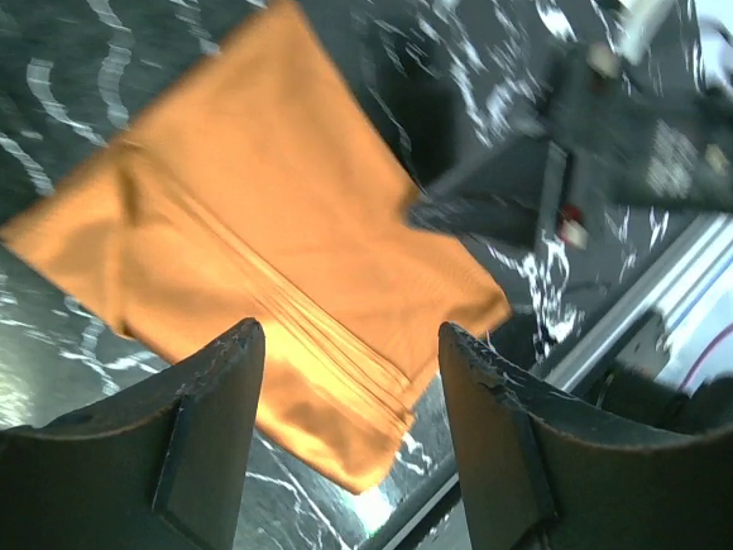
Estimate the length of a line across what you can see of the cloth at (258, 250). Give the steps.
True size ≈ 24.5 cm
Endpoints: (142, 113), (408, 427)
Size in pixels = √((408 - 142)² + (427 - 113)²) = 412 px
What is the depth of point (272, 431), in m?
0.285
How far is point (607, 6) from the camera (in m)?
0.381
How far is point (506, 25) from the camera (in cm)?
33.3
